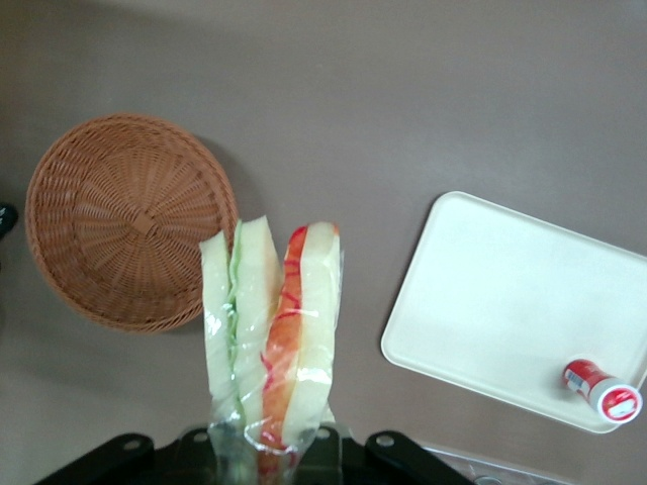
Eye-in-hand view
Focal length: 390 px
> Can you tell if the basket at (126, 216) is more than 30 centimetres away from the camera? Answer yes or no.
Yes
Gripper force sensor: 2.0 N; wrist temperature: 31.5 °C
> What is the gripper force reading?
The gripper force reading is 2.0 N.
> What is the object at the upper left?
It is a round, brown wicker basket.
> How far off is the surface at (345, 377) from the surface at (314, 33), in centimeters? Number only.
49.0
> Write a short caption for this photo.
A robot gripper holds a wrapped item above a grey surface with a wicker basket and a white tray.
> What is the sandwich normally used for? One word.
Eating
